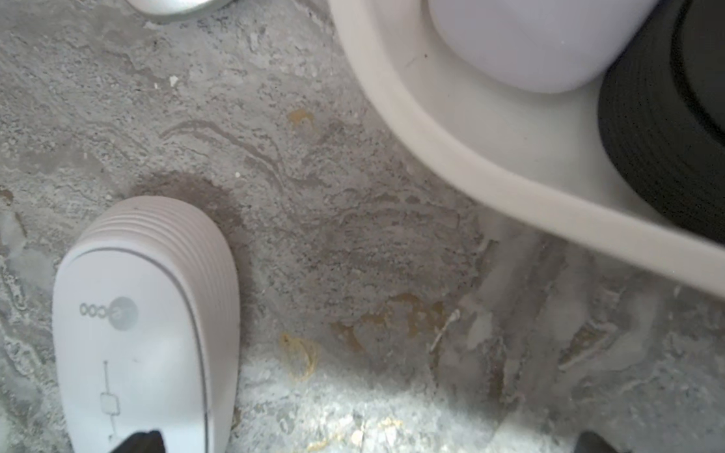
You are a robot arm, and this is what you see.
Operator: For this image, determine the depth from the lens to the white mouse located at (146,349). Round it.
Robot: 13 centimeters
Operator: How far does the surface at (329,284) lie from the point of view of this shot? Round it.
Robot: 15 centimeters
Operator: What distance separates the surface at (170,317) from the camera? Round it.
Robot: 13 centimeters
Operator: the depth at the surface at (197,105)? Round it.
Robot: 16 centimeters
